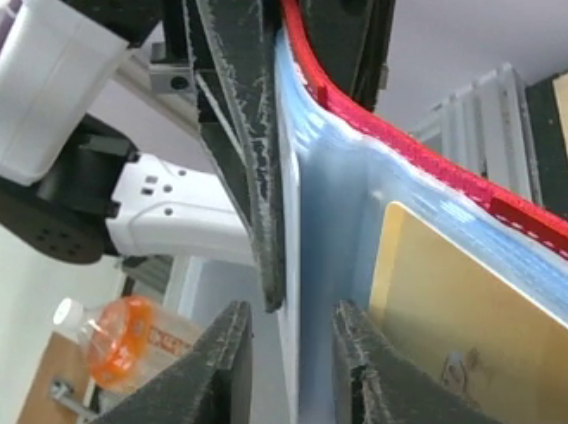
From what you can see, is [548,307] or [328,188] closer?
[548,307]

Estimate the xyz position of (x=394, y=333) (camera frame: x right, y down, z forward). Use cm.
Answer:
(2.2, 2.5, 13.7)

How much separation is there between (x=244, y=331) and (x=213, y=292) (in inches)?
31.68

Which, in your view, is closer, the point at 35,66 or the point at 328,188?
the point at 328,188

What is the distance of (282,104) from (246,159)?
0.84 inches

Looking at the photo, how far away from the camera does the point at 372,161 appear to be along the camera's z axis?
13.0 centimetres

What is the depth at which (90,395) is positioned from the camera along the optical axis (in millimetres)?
2868

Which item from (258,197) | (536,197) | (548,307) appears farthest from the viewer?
(536,197)

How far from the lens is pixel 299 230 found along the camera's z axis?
147 millimetres

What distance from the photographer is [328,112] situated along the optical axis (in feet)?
0.45

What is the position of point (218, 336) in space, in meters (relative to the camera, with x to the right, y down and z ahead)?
(-0.011, 0.021, 0.114)

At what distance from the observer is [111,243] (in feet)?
1.62

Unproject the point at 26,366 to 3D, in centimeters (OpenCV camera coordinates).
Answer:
(-103.4, 62.2, 271.0)

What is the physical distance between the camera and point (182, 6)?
0.21 metres

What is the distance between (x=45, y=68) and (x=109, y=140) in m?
0.14

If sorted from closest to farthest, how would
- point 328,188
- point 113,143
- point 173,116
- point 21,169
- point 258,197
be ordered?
point 328,188
point 258,197
point 21,169
point 113,143
point 173,116

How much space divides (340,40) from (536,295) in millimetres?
92

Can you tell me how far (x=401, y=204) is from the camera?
4.96 inches

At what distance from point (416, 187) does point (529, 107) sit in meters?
0.60

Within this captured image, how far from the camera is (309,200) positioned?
14.2 cm

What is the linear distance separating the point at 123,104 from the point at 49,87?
15.35 inches

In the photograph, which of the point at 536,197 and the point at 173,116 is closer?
the point at 536,197

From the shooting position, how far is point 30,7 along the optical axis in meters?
0.33
